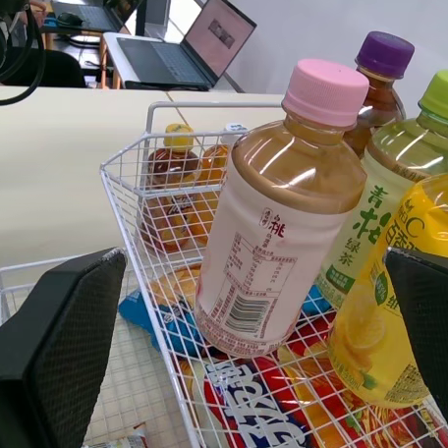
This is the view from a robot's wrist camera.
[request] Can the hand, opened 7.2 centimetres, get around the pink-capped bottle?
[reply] yes
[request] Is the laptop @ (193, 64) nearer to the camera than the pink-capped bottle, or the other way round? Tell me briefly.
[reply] The pink-capped bottle is the nearer one.
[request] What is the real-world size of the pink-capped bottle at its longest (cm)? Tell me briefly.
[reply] That's around 15.7 centimetres.
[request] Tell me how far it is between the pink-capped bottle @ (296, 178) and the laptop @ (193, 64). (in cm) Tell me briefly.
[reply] My estimate is 112.3 centimetres.
